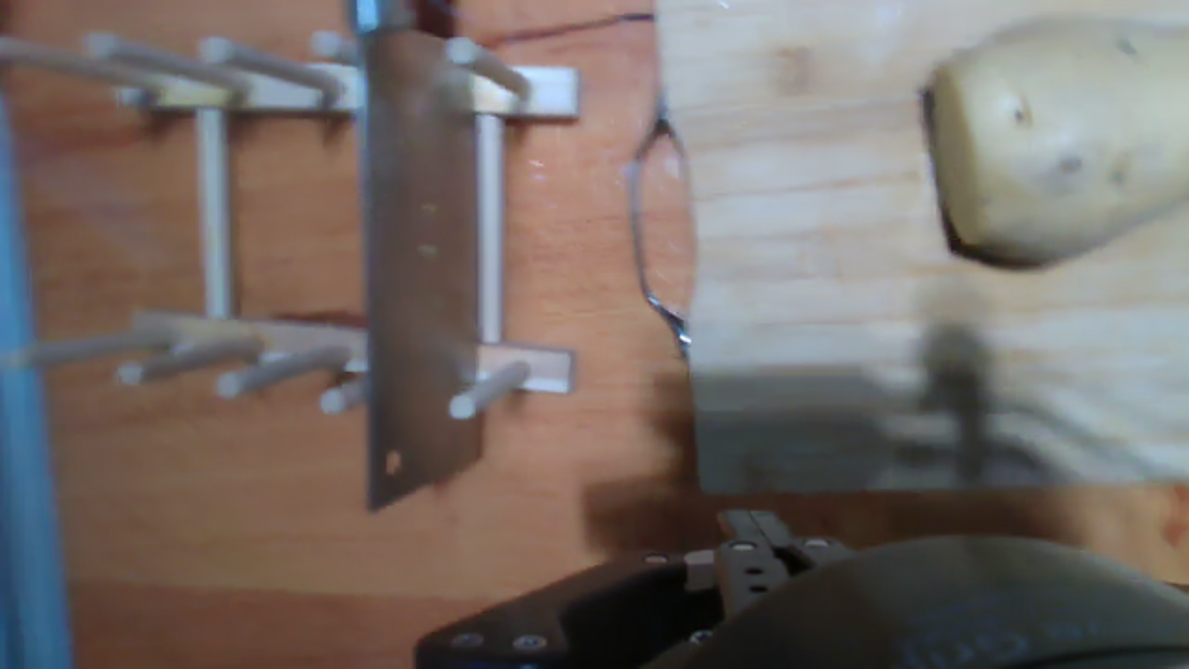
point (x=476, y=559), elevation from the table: 0 centimetres
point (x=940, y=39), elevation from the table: 2 centimetres
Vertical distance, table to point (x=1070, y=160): 8 centimetres
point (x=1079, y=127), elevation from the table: 8 centimetres
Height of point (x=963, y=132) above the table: 5 centimetres
